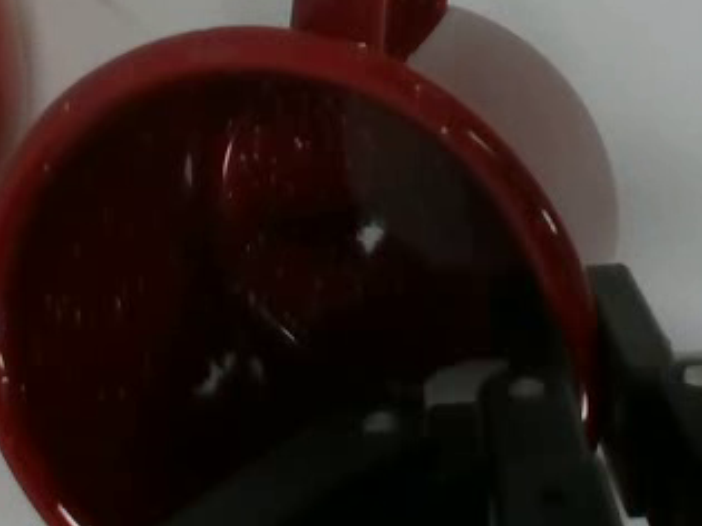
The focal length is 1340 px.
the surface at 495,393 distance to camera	15 centimetres.
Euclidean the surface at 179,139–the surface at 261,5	7 centimetres.
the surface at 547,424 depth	14 centimetres.
